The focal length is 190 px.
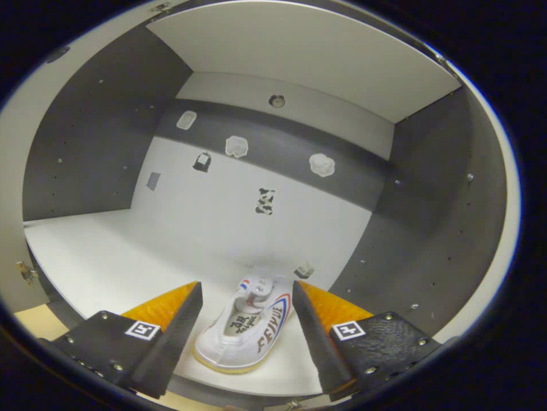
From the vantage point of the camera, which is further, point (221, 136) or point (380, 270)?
point (221, 136)

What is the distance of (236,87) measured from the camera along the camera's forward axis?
31.1 centimetres

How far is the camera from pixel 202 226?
335mm

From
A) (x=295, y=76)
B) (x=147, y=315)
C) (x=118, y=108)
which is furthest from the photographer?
(x=295, y=76)

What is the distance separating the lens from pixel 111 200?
272mm

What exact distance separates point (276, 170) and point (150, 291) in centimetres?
28.8

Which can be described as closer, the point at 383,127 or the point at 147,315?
the point at 147,315

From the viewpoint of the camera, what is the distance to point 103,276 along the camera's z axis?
124 mm

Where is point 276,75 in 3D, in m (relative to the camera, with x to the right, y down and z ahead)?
(0.019, -0.319, 0.303)

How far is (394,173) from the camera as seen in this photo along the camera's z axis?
0.897 feet

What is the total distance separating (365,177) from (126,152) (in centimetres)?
47.2

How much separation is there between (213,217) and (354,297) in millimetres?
293

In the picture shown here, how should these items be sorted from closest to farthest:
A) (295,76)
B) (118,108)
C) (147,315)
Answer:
(147,315) → (118,108) → (295,76)

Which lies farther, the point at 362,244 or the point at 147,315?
the point at 362,244

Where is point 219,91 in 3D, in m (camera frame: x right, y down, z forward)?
(-0.107, -0.284, 0.312)

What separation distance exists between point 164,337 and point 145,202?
38.1cm

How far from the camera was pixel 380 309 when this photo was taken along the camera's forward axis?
0.15 metres

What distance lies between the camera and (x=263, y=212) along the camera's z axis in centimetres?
32.6

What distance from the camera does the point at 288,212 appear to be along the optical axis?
32.4 cm

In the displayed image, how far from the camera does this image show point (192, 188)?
0.33 metres

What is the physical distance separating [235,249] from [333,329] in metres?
0.28

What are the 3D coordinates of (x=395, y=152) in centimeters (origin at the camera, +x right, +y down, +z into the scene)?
(24.2, -11.6, 28.6)

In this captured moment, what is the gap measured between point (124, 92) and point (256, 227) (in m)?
0.38
